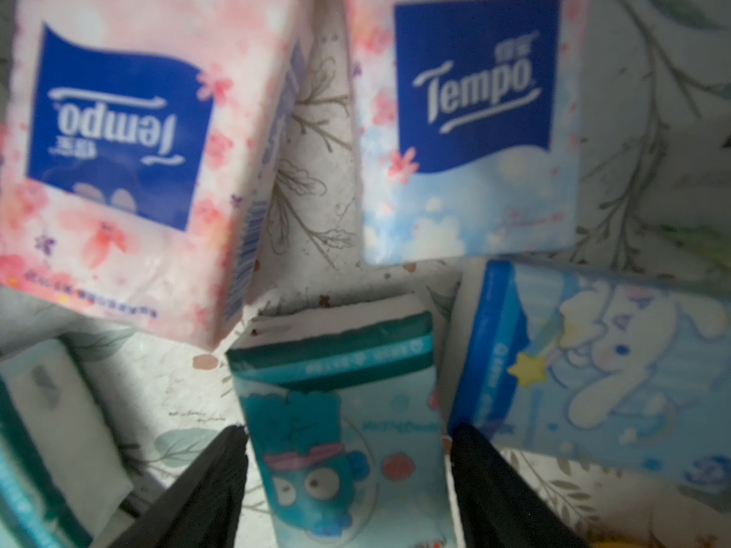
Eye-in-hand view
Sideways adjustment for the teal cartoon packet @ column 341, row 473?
3 mm to the left

